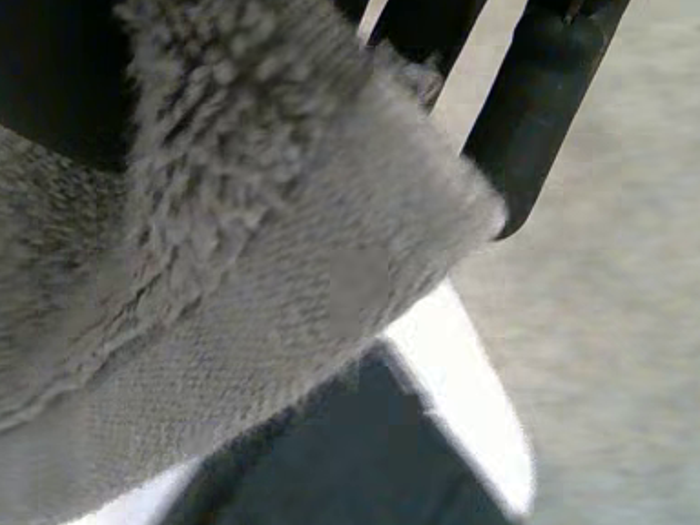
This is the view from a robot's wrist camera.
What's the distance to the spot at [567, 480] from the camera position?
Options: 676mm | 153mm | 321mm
676mm
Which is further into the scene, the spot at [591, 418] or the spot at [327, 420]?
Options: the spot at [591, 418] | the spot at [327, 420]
the spot at [591, 418]
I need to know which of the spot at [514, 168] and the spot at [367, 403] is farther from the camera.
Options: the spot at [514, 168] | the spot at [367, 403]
the spot at [367, 403]
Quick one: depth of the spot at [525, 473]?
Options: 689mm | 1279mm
689mm
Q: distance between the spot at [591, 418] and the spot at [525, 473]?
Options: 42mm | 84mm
84mm
